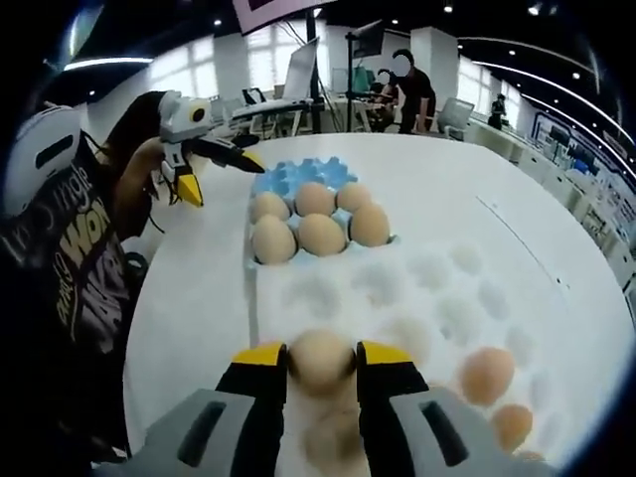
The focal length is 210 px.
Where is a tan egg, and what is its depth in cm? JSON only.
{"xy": [321, 236], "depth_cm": 19.3}
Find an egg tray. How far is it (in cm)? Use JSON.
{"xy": [265, 183], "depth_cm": 30.6}
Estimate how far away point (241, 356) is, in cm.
8.2
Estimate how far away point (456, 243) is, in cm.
20.4
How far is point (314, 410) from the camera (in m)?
0.108
